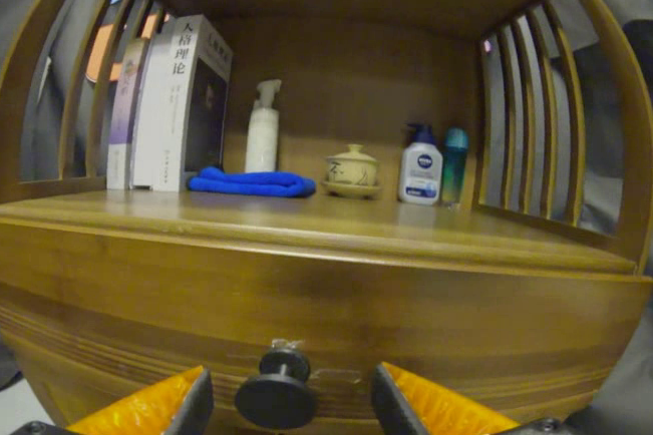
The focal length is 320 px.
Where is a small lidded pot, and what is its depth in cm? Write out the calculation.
Pixel: (351, 169)
Endpoints: (326, 168), (377, 173)
Size in pixels = sqrt((377 - 326)^2 + (173 - 168)^2) = 51 px
Real size ≈ 6.9 cm
Distance = focal length * real size / size in pixels = 320 * 6.9 / 51 = 43.3 cm
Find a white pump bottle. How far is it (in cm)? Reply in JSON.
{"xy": [263, 128], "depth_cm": 43.4}
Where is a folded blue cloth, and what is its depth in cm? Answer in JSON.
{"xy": [252, 182], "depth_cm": 35.8}
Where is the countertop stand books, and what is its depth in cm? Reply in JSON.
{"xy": [173, 106], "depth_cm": 32.2}
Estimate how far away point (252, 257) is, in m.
0.156
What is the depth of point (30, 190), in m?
0.224
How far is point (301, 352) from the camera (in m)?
0.165
